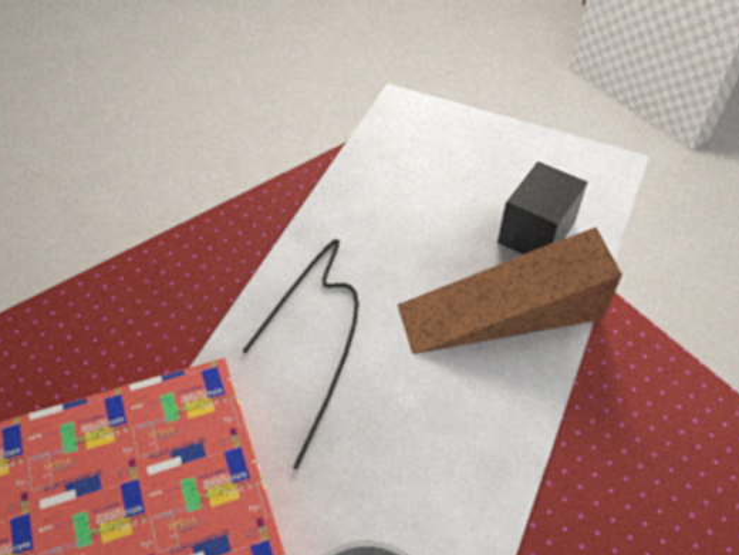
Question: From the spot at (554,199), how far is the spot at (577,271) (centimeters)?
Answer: 7

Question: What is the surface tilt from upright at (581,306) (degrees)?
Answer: 0

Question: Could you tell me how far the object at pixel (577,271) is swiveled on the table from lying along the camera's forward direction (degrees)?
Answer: 77

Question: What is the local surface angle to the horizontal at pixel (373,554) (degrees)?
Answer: 85

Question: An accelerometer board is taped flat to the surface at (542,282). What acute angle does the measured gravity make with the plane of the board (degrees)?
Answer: 71

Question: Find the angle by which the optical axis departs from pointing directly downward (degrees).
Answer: 40

